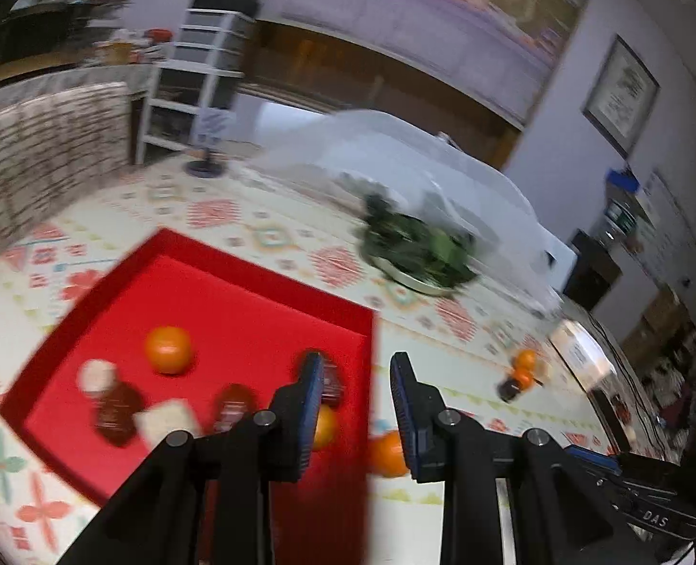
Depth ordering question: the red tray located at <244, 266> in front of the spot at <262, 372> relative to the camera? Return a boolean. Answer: False
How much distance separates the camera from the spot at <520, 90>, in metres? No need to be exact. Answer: 1.06 metres
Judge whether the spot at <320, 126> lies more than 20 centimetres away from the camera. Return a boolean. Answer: True
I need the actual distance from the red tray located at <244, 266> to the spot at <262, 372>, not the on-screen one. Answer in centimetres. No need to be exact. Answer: 10 centimetres
